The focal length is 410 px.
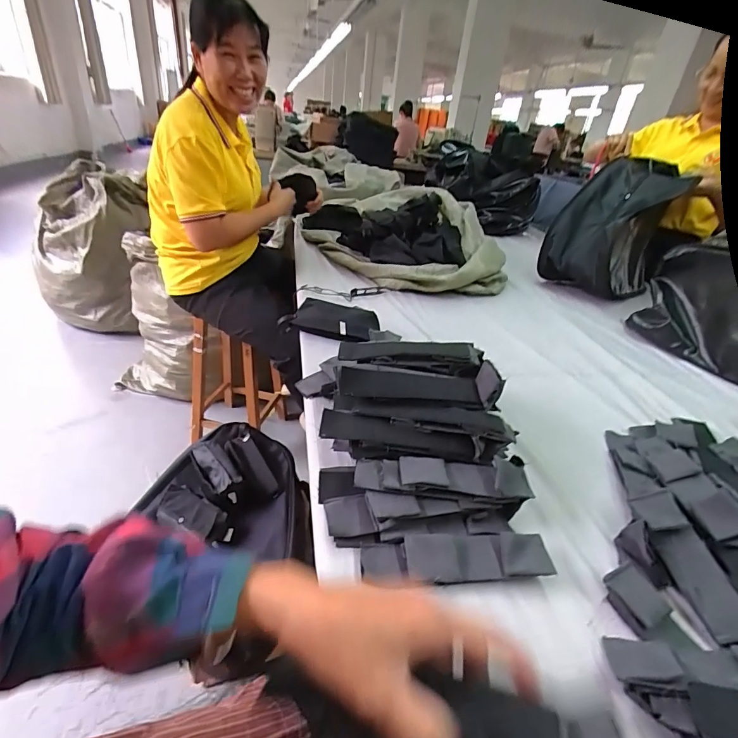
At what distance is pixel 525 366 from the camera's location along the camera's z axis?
85.0cm

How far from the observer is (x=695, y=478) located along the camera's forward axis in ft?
1.714

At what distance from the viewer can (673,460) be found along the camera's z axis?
0.557 m

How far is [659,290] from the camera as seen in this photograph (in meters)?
1.004

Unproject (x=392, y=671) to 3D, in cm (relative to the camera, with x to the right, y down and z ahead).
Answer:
(1.3, 16.5, 22.2)

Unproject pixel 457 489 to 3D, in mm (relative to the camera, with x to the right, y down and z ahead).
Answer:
(97, 132, 447)

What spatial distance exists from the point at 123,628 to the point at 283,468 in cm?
73.6

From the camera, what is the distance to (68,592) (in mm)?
245

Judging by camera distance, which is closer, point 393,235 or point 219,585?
point 219,585

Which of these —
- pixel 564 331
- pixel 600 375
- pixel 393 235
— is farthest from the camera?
pixel 393 235

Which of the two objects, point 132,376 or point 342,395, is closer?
point 342,395

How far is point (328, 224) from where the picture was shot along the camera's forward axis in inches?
58.98

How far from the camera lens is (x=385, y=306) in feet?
3.459

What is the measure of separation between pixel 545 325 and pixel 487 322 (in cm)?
16.0

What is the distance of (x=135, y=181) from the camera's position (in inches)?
79.00

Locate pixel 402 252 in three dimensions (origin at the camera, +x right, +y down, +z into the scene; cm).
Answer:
(9.9, -34.2, 119.3)

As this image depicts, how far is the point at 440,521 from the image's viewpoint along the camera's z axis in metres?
0.452

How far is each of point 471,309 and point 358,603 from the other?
0.923 metres

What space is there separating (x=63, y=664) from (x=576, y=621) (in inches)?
16.47

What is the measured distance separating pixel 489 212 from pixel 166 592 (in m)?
2.003

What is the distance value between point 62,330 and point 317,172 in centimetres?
160.5

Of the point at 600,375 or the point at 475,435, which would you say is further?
the point at 600,375

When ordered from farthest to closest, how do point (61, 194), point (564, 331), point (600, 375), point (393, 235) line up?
point (61, 194) > point (393, 235) > point (564, 331) > point (600, 375)
